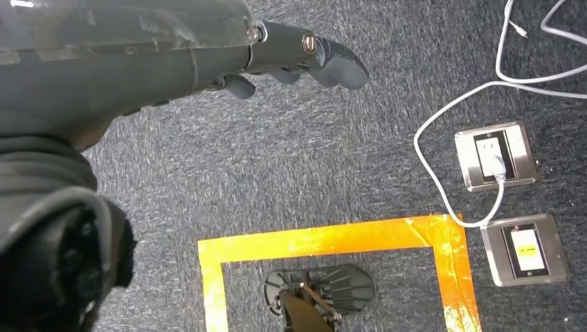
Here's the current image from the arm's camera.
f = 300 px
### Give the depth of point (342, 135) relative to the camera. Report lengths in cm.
about 59.4 centimeters

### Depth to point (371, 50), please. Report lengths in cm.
about 58.2 centimeters

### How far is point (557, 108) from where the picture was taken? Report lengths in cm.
about 50.6 centimeters

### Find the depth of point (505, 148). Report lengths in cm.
about 51.2 centimeters

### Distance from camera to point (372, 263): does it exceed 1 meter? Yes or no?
no

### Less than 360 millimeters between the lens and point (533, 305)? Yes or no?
no

